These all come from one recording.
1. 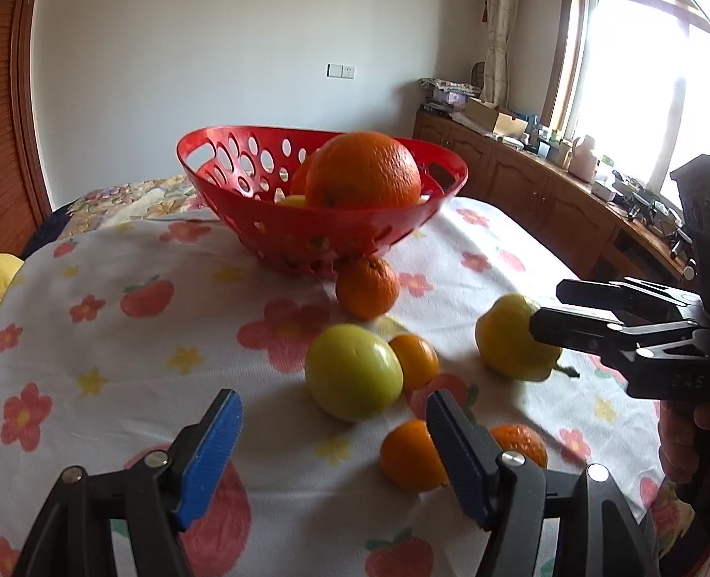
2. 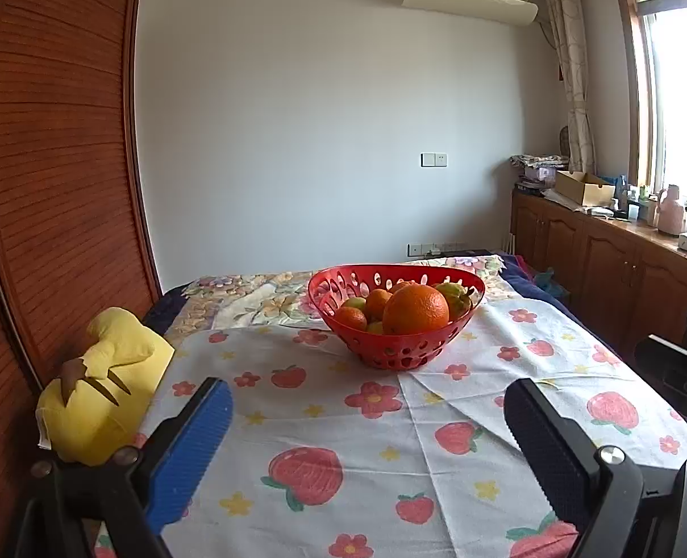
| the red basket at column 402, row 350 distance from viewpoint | 41 cm. |
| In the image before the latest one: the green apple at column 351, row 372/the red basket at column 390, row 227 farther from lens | The red basket. |
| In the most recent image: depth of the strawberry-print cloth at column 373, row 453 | 33 cm. |
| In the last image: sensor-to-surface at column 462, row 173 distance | 214 cm. |
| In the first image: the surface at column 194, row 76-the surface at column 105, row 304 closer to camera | The surface at column 105, row 304. |
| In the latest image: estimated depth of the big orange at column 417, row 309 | 39 cm. |
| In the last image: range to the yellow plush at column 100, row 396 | 49 cm. |
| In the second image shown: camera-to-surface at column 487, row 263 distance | 147 cm. |
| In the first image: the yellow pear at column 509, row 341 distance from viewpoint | 19 cm. |
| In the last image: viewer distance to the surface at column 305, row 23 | 171 cm. |
